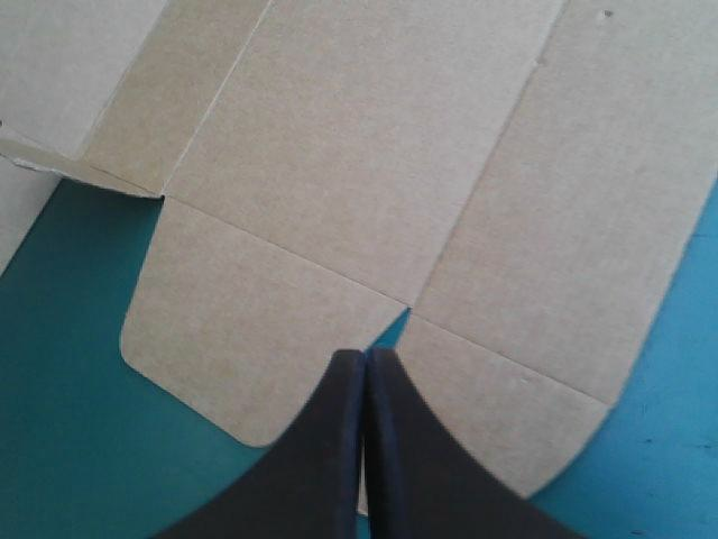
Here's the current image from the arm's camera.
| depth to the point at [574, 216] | 262mm |
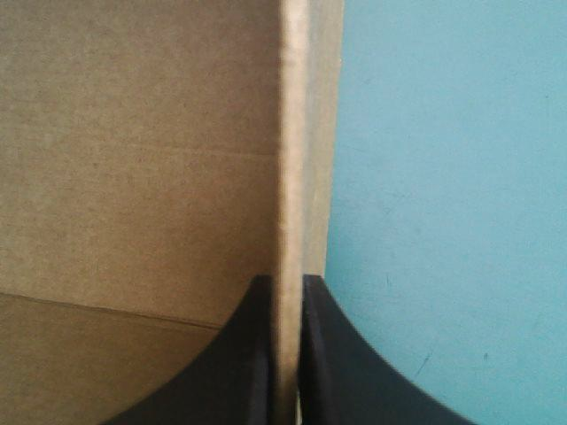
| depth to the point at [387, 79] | 291mm |
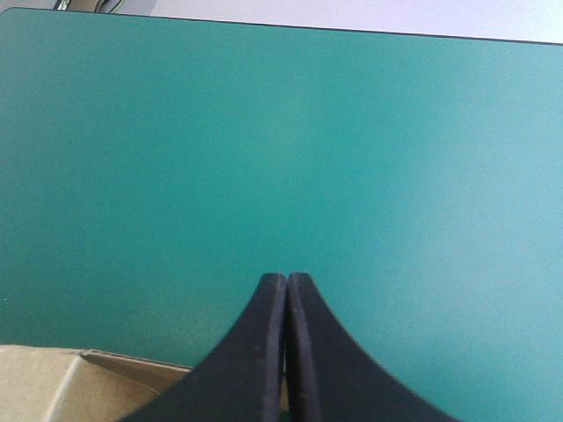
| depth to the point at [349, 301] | 304mm |
